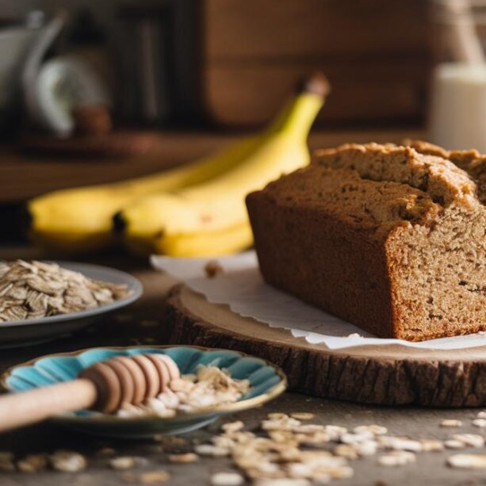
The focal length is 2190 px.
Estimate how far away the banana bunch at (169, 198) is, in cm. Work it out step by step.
Endpoints: (30, 225), (330, 91)
Real size ≈ 20.9 cm
Size in pixels = sqrt((330 - 30)^2 + (225 - 91)^2) = 329 px
Depth = focal length * real size / size in pixels = 2190 * 20.9 / 329 = 139.1 cm
